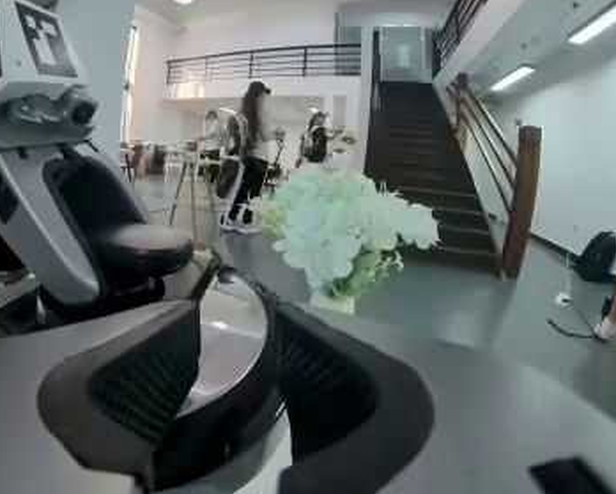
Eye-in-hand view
What distance separates pixel column 338, row 96 from the camera in centimeters? -> 577
Which sits in front relative to the camera, pixel column 135, row 96 or pixel column 436, row 119? -> pixel column 436, row 119
Please report the distance between the lens and pixel column 160, row 356. Give it in centimeters. -> 8
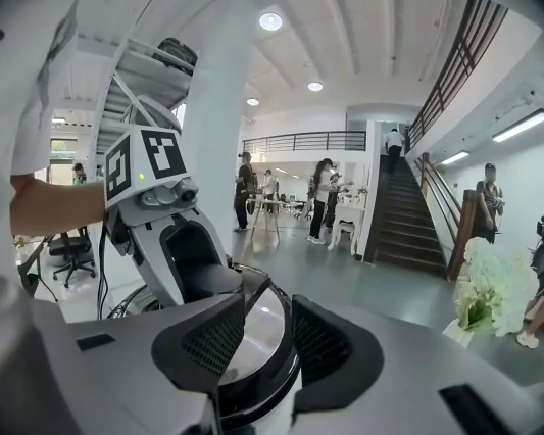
What distance separates pixel column 307, row 286 from the camera in centimeters? -> 152
Which sits in front relative to the camera, pixel column 367, row 216 or pixel column 256, row 112? -> pixel column 367, row 216
Please report the distance between the lens and pixel column 194, row 156. Give it in centimeters. -> 69
